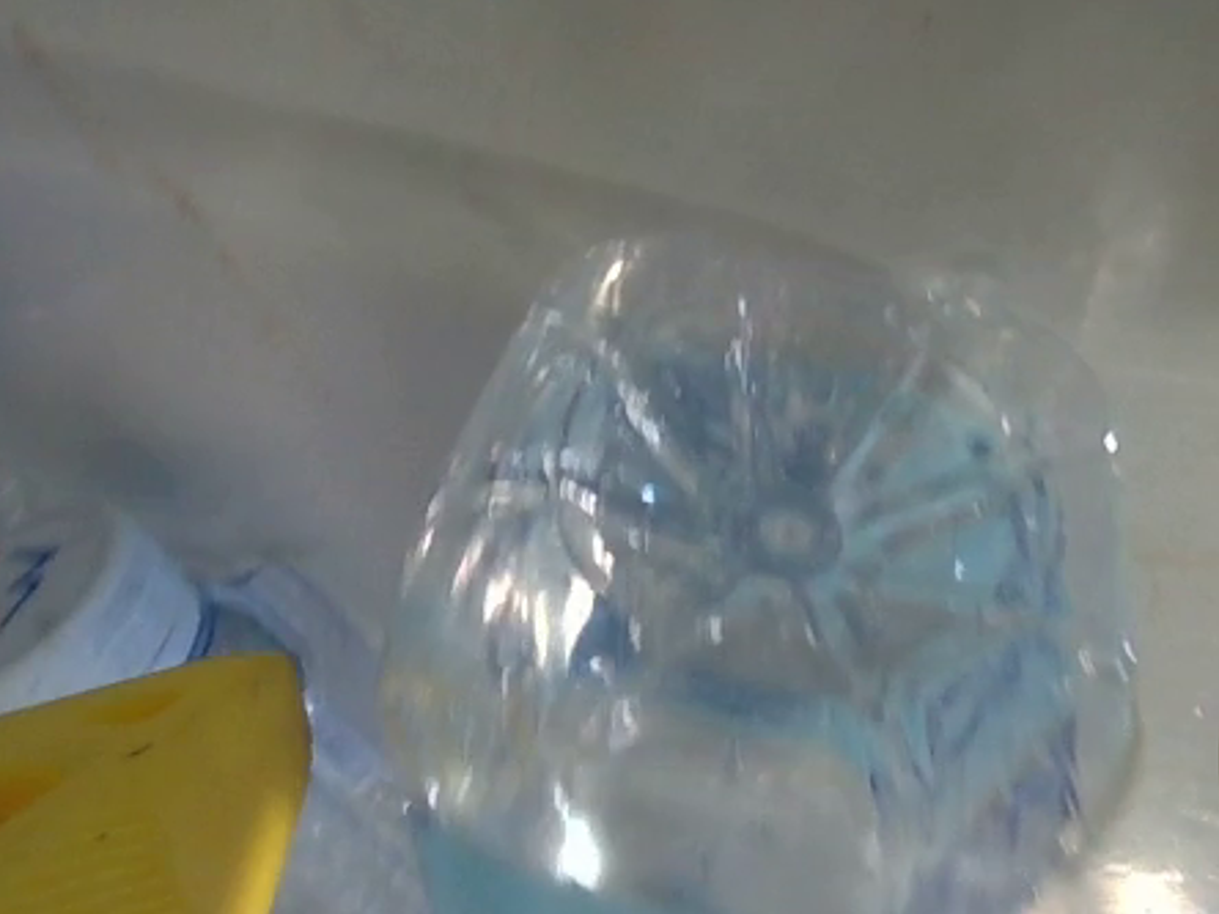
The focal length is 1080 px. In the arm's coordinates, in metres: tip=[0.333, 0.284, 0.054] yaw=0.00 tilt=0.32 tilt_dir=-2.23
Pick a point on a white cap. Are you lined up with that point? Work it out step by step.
White cap: at (59, 602)
Going straight down, the gripper lands at: (822, 467)
Offset right in the picture ~ -0.090 m
Offset up in the picture ~ -0.025 m
Picture right, in the arm's axes = (cos(yaw), sin(yaw)) = (cos(0.00), sin(0.00)) = (1.000, 0.000)
Picture up, in the arm's axes = (-sin(yaw), cos(yaw)) = (0.000, 1.000)
Move = offset right * picture right + offset up * picture up = -0.090 * (1.000, 0.000) + (-0.025) * (0.000, 1.000) = (-0.090, -0.025) m
Goal = tip + move = (0.333, 0.284) + (-0.090, -0.025) = (0.243, 0.259) m
Length of the move = sqrt((-0.090)**2 + (-0.025)**2) = 0.093 m
Lined up (within 0.02 m)? 0.093 >= 0.02, so no
